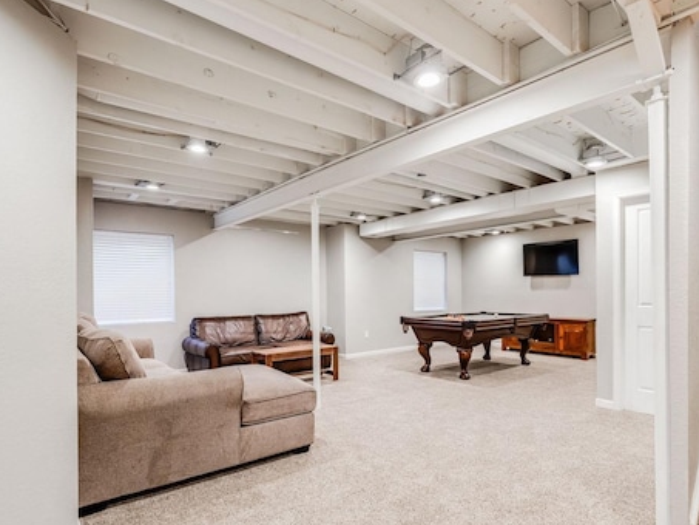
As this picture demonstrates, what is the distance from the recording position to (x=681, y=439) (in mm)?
1785

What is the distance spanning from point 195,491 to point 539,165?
418 centimetres

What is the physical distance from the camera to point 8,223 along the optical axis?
1.50 m

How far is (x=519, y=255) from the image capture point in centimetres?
834

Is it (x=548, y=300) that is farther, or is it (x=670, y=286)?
(x=548, y=300)

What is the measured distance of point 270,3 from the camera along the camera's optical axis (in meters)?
1.79

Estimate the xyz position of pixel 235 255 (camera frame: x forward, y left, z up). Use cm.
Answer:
(643, 186, 9)

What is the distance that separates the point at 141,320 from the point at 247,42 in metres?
4.53

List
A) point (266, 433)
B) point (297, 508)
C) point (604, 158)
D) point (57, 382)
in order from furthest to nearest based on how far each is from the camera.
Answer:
point (604, 158), point (266, 433), point (297, 508), point (57, 382)

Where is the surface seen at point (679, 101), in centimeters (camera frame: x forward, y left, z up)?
(186, -139, 67)

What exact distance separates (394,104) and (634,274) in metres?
2.92

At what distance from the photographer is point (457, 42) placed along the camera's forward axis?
2.08 m

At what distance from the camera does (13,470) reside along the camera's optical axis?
4.73 feet

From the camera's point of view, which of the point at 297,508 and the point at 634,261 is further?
the point at 634,261

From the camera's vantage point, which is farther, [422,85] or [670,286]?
[422,85]

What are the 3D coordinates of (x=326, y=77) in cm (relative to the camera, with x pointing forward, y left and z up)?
(251, 15, 110)

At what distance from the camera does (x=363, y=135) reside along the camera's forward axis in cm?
321

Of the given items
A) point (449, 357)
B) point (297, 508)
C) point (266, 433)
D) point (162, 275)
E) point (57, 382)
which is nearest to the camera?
point (57, 382)

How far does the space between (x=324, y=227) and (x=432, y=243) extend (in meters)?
2.51

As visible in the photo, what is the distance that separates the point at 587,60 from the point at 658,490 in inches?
80.6

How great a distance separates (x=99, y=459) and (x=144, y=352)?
2.48 m

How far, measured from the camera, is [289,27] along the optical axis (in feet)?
6.06

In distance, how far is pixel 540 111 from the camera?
7.67 feet
